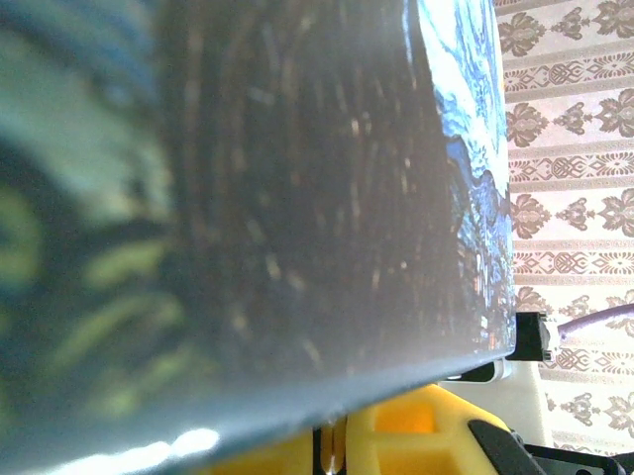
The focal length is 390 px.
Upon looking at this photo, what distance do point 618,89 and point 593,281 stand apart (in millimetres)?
276

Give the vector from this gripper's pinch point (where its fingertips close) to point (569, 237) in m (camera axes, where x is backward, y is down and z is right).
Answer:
(-0.468, -0.035, 0.364)

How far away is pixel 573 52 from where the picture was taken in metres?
0.565

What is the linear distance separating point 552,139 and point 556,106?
49 mm

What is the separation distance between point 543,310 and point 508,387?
465mm

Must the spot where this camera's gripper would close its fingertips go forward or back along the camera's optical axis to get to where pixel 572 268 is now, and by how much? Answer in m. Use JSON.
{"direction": "forward", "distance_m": 0.466}

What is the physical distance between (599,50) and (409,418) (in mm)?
690

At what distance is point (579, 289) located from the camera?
1.823 feet

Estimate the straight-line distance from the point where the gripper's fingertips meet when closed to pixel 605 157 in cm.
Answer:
62.8

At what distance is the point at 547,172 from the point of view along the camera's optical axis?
0.574m

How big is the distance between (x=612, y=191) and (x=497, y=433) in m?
0.628

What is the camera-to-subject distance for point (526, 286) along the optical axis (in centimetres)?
58.1

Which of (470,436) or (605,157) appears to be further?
(605,157)

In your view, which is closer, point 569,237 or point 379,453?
point 379,453

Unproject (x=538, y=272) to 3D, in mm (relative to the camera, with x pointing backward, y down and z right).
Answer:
(-575, 52, 327)

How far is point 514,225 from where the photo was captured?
591 millimetres

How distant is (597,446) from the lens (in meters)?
0.544

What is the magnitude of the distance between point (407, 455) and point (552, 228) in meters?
0.612

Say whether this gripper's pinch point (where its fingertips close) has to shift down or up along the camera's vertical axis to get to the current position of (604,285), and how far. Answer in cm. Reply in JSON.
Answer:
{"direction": "down", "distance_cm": 3.3}

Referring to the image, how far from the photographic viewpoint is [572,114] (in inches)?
22.20

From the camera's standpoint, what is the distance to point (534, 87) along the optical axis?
583 millimetres

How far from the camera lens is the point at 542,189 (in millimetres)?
577

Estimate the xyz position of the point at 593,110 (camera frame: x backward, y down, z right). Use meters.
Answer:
(-0.554, -0.186, 0.397)

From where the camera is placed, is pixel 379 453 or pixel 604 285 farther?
pixel 604 285

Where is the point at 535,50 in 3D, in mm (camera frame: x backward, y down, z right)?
(-583, -286, 329)
